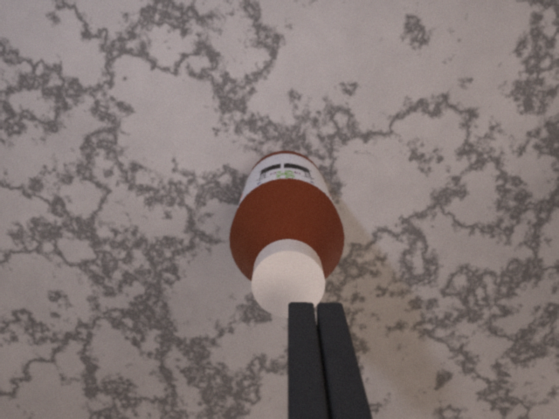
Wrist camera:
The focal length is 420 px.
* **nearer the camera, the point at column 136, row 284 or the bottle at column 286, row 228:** The bottle at column 286, row 228.
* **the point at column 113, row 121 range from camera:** 31.4 cm.
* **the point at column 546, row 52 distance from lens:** 29.9 cm.
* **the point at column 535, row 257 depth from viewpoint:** 34.4 cm.
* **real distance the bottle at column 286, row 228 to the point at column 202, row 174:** 15.4 cm.
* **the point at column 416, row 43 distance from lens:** 29.8 cm.
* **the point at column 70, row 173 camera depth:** 32.6 cm.
